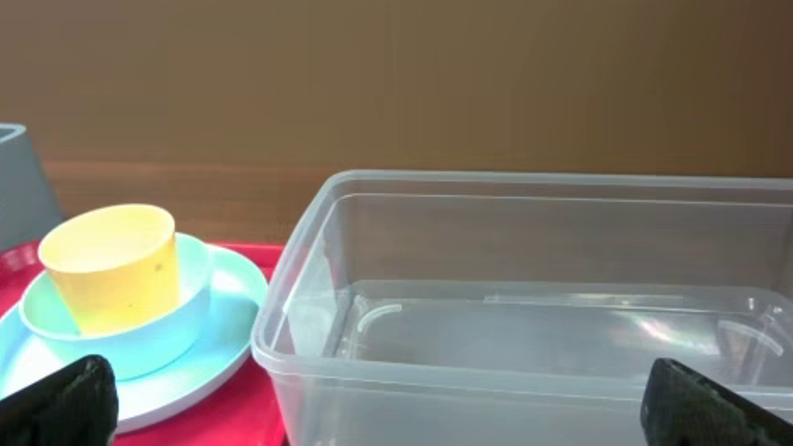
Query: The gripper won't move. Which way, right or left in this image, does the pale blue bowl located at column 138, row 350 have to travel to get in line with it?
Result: right
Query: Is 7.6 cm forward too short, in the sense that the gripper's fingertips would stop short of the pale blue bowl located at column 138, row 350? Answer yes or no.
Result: yes
